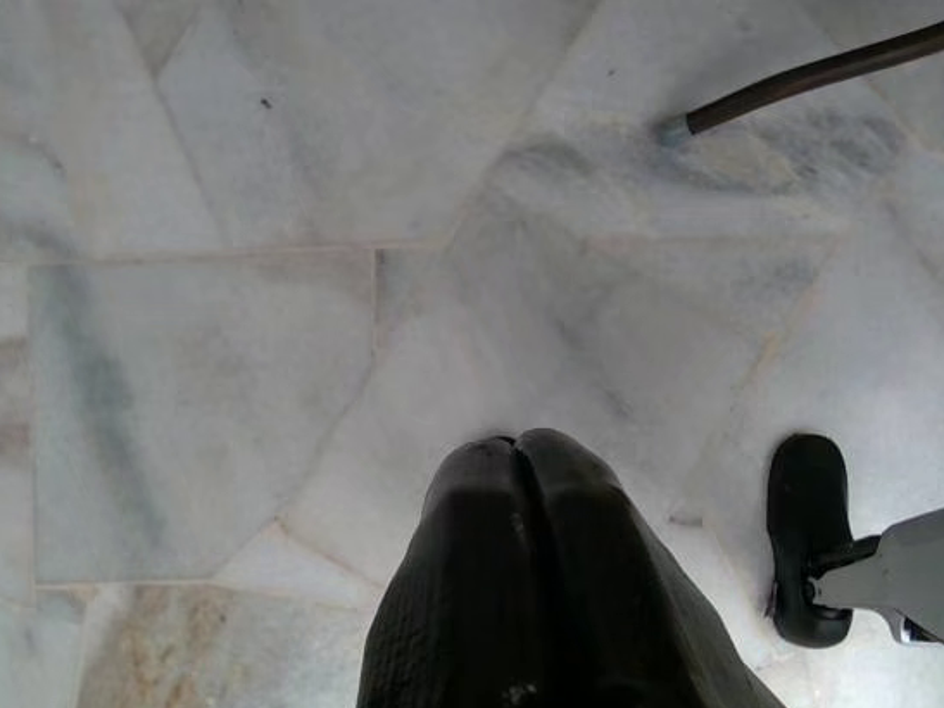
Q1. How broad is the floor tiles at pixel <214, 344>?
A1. 30.4 cm

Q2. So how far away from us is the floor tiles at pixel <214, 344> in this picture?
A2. 69.3 cm

